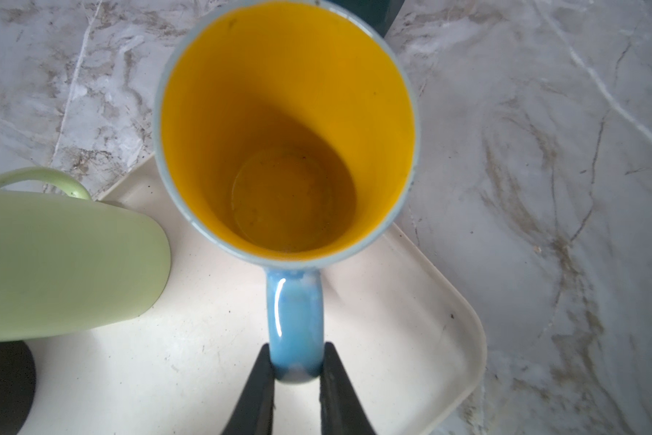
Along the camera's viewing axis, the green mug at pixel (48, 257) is 5 in out.
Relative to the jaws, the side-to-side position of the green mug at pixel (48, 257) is 5 in to the left.
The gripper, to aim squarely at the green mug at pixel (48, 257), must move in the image up.
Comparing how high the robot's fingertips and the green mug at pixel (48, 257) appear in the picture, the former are lower.
